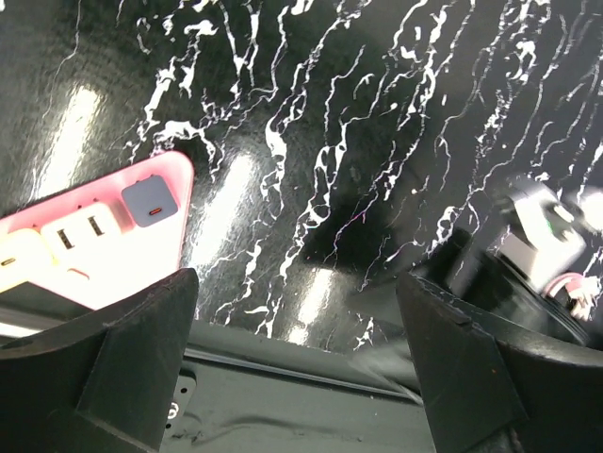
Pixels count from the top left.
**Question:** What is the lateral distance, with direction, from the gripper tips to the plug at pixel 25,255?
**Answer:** 15.7 centimetres left

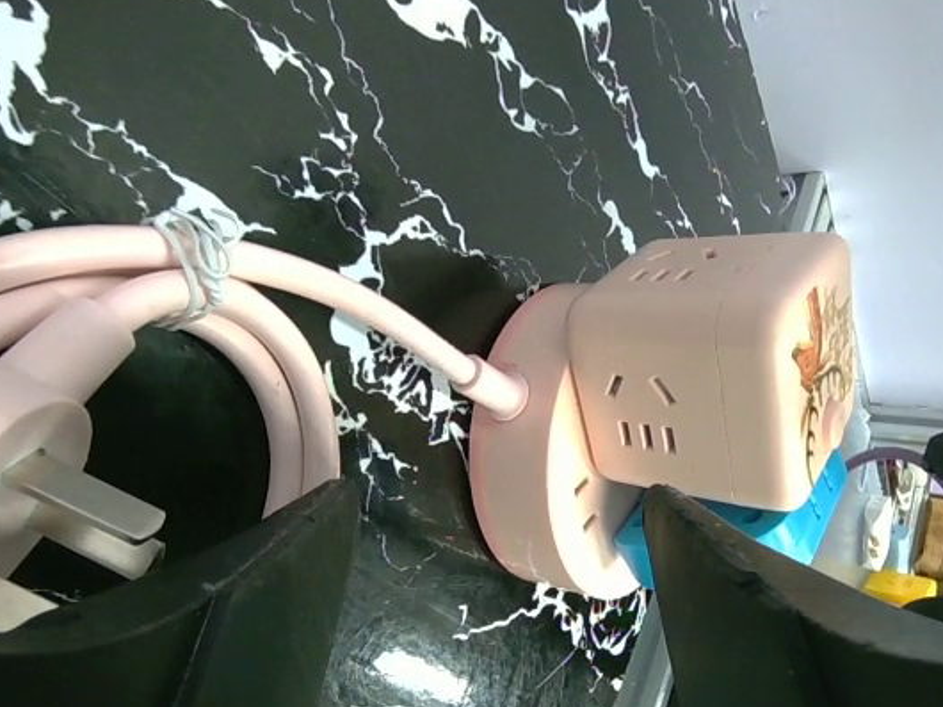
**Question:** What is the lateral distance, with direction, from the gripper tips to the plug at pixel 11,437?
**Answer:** 6.1 centimetres left

